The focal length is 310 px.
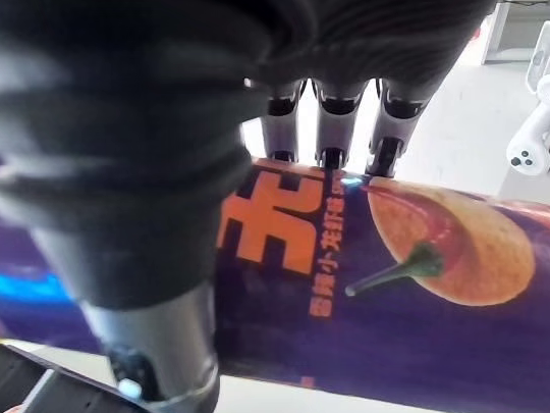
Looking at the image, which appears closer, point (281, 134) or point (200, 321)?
point (200, 321)

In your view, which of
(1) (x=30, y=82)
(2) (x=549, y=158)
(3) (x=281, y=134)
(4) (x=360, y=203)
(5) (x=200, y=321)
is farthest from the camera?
(2) (x=549, y=158)

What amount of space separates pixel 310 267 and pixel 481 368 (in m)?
0.053

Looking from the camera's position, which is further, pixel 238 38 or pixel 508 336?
pixel 508 336

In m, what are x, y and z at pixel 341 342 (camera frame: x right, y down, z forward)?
(0.018, 0.036, 0.080)

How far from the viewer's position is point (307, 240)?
3.45 inches

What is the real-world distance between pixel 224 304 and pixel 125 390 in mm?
29

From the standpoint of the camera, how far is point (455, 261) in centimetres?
8.4

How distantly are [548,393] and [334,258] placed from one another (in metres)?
0.067

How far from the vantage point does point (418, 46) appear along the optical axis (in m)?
0.070

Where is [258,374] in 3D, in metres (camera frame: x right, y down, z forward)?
(-0.005, 0.047, 0.084)

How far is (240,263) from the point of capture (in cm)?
8.5

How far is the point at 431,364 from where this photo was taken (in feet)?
0.259

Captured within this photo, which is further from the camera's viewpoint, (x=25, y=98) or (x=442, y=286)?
(x=442, y=286)

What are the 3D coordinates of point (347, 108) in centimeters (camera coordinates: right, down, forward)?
(2.8, -3.7, 12.0)

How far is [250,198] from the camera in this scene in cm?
9.4

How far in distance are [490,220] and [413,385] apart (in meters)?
0.054

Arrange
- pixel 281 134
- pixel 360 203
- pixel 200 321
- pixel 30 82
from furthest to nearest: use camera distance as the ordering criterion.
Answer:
pixel 281 134
pixel 360 203
pixel 200 321
pixel 30 82

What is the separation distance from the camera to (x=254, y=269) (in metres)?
0.084

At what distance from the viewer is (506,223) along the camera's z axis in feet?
0.301

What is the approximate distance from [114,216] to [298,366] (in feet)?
0.203

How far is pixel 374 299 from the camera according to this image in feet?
0.265
